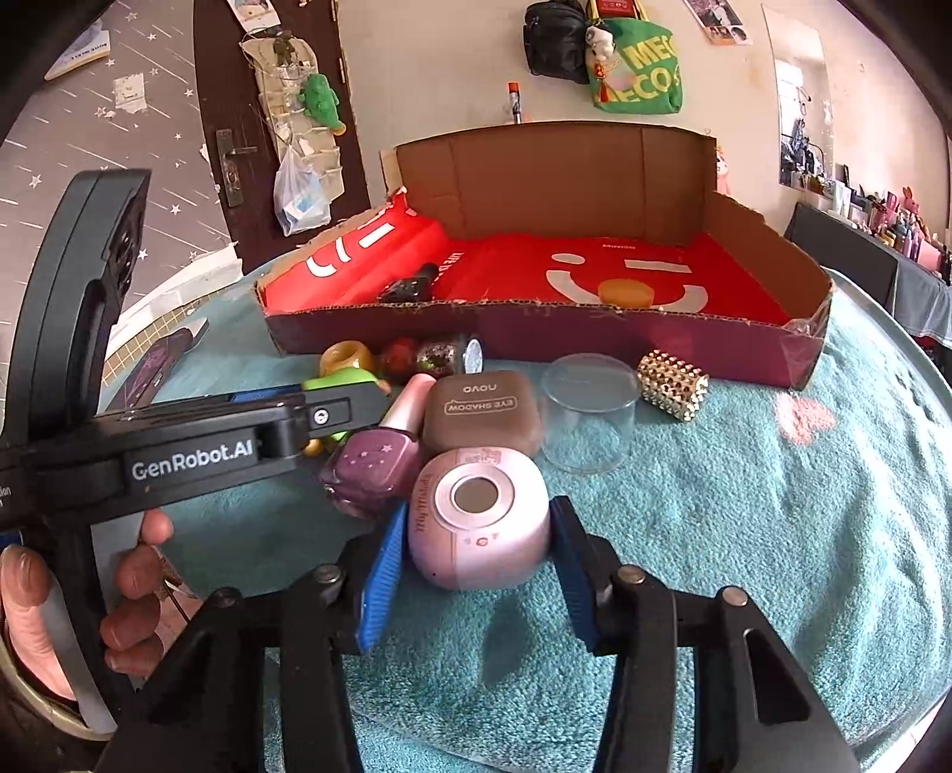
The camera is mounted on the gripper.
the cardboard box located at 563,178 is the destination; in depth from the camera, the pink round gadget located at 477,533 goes farther
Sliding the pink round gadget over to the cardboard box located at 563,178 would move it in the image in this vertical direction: up.
